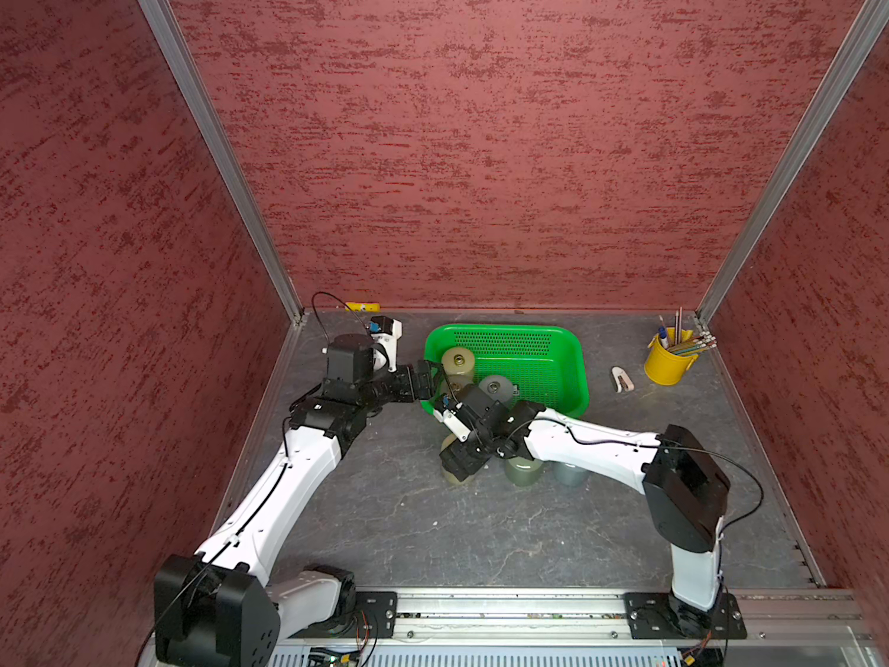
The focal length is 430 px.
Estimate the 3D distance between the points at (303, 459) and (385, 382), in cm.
20.3
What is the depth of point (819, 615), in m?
0.78
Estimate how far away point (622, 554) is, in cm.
82.8
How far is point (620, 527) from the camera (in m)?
0.86
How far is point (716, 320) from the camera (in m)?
1.24
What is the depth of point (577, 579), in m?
0.80
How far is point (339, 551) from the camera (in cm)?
82.7
